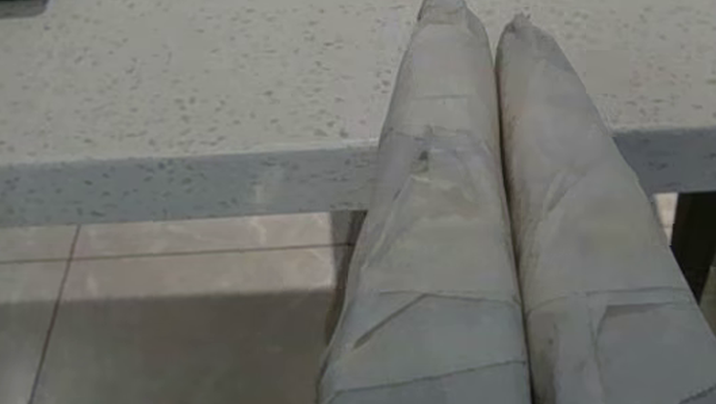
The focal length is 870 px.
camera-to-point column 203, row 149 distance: 0.31 m
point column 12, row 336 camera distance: 1.21 m
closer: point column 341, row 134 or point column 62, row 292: Point column 341, row 134
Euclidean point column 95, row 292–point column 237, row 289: 0.20 m
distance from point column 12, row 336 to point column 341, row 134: 1.02 m
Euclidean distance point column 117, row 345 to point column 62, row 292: 0.12 m
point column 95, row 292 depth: 1.24 m
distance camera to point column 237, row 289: 1.23 m
